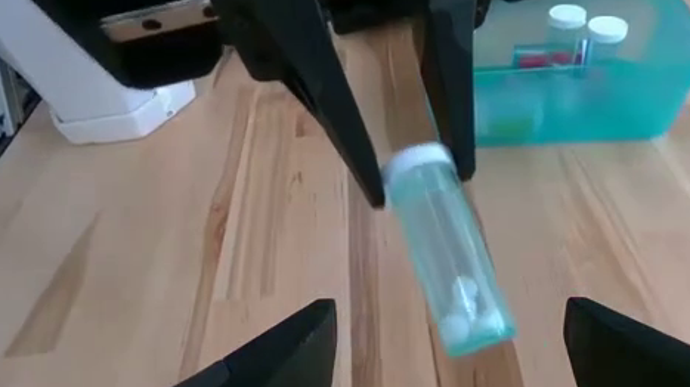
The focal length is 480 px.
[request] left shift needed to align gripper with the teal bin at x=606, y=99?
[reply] No.
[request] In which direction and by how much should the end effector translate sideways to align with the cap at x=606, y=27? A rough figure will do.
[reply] Right by 12 cm.
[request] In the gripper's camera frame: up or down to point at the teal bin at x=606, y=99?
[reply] Up.
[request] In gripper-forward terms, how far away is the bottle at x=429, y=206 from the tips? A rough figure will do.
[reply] 4 cm.
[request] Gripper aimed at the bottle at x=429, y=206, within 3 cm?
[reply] Yes.
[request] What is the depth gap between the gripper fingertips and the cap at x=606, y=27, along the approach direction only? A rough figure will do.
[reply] 26 cm.
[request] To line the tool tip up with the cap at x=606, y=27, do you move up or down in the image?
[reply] Up.
